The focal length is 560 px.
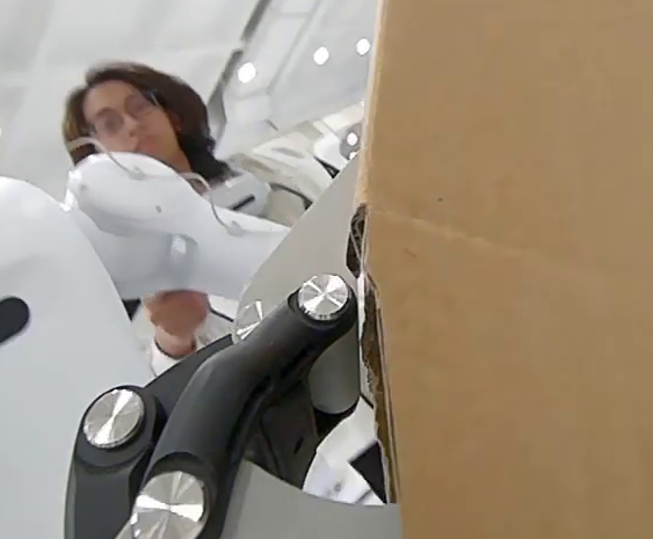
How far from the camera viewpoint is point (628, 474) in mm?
62

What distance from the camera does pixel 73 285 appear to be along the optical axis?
0.40 meters

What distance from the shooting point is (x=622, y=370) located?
0.215ft

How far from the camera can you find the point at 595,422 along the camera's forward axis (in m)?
0.06

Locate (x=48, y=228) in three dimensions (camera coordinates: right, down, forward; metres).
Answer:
(-0.188, -0.028, 0.406)

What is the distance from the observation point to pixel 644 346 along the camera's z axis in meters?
0.07

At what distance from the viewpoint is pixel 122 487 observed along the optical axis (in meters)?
0.08

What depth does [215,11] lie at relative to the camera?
12.514 ft

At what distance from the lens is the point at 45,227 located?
1.325ft

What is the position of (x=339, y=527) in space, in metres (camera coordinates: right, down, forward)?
(0.001, 0.027, 0.066)

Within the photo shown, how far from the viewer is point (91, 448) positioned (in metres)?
0.08
